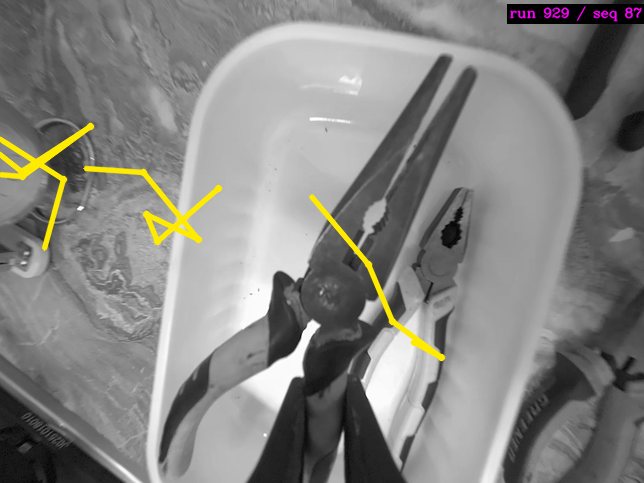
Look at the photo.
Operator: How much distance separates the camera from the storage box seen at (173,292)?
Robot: It's about 12.7 centimetres away.
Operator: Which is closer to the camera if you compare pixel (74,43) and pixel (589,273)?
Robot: Should be pixel (589,273).
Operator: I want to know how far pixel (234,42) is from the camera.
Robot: 17.9 centimetres, roughly.
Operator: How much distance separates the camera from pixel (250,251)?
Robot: It's roughly 19.2 centimetres from the lens.
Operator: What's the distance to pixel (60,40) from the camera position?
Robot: Roughly 19.6 centimetres.
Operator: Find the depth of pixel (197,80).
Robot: It's about 18.5 centimetres away.
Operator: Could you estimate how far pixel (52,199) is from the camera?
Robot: Depth: 21.0 centimetres.
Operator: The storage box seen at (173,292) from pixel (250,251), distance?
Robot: Somewhere around 6.9 centimetres.
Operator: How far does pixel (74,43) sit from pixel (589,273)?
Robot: They're about 37.2 centimetres apart.
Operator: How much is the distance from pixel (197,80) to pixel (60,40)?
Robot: Roughly 10.8 centimetres in a straight line.
